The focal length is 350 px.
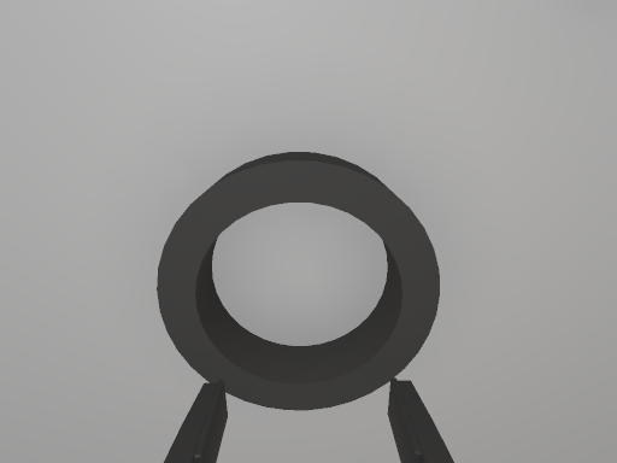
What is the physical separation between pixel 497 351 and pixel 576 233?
6.4 cm

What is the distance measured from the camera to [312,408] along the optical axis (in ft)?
0.47

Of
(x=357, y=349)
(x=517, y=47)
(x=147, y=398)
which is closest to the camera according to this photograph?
(x=517, y=47)

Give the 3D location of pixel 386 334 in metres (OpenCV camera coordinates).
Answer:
(0.031, 0.041, 0.136)

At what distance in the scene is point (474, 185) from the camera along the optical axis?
13.8 centimetres

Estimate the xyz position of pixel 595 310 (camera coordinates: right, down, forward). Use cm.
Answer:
(13.2, 3.6, 15.8)

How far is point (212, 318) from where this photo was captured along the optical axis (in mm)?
140

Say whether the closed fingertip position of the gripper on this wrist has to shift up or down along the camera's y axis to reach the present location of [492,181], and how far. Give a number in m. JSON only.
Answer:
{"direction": "up", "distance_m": 0.079}

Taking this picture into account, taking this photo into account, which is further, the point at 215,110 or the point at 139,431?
the point at 139,431

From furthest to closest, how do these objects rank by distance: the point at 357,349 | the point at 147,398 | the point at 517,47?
the point at 147,398
the point at 357,349
the point at 517,47

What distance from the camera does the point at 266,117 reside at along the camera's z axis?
0.13m

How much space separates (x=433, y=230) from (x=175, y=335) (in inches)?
4.37

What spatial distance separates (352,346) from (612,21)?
0.15m

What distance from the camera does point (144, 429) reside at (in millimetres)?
179

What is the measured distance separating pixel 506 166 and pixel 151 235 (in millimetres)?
146

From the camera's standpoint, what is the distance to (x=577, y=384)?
0.17 metres

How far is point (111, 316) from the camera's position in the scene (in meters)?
0.16

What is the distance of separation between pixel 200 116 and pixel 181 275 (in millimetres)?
59

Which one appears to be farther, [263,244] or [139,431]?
[139,431]

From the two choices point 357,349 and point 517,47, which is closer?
point 517,47

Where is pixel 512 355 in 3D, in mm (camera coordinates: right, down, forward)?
(98, 59, 166)

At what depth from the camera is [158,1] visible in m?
0.12

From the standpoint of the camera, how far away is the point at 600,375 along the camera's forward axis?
17.1cm

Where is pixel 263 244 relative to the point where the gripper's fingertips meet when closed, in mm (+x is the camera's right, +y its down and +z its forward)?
(-19, -54, 21)

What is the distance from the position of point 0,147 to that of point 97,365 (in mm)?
103

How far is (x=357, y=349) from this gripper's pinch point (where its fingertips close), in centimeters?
3.2

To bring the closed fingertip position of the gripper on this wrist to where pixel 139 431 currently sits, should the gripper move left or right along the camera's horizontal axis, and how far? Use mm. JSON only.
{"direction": "left", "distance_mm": 87}
